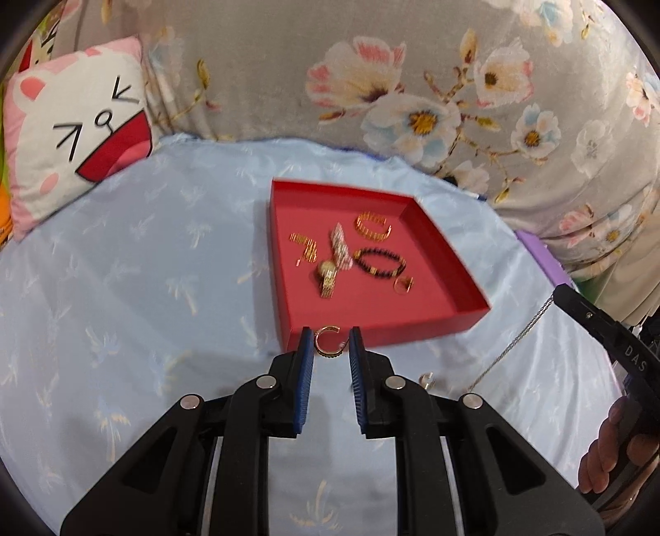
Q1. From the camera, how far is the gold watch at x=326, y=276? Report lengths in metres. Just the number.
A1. 0.275

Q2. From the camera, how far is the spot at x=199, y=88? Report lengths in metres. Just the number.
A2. 0.376

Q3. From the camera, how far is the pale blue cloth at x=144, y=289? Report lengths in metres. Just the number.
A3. 0.216

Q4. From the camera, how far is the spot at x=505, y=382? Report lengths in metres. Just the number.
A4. 0.244

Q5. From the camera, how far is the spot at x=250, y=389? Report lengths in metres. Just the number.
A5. 0.074

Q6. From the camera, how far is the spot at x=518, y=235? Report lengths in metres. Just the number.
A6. 0.593

